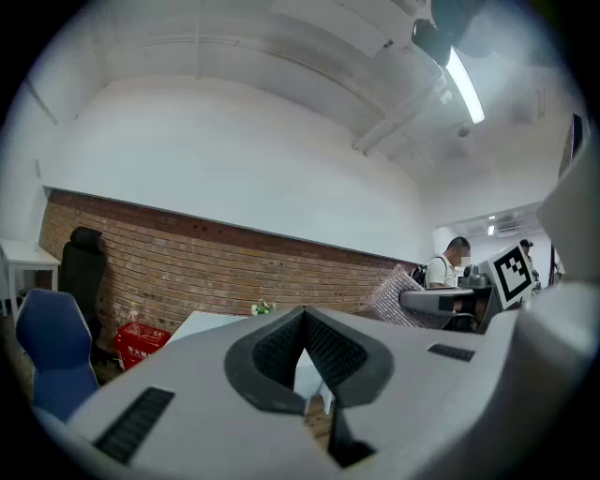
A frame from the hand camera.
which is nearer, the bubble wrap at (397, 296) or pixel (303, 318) pixel (303, 318)
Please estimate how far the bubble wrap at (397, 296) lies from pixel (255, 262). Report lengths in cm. roughly 102.3 cm
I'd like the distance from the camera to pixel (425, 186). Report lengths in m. roughly 2.293 m
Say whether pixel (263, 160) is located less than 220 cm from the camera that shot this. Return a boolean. true
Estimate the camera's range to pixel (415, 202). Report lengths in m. roughly 2.168 m
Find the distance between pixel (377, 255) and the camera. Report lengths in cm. roughly 152.0 cm
